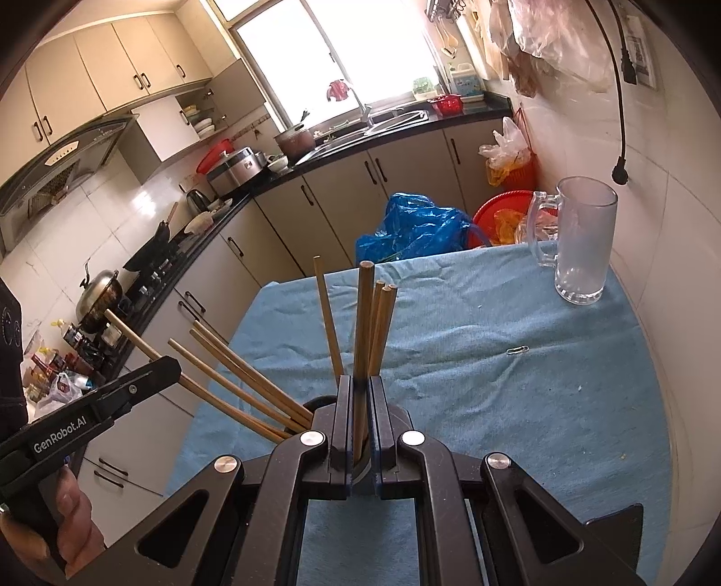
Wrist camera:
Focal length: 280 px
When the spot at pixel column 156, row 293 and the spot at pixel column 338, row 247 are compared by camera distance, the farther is the spot at pixel column 338, row 247.
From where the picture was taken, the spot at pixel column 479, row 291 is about 1.2 feet away.
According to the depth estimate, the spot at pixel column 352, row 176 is 4.1 feet from the camera.
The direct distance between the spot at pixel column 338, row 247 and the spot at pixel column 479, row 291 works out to 4.4 feet.
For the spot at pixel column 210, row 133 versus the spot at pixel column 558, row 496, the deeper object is the spot at pixel column 210, row 133.
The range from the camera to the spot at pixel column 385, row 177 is 4.1 feet.
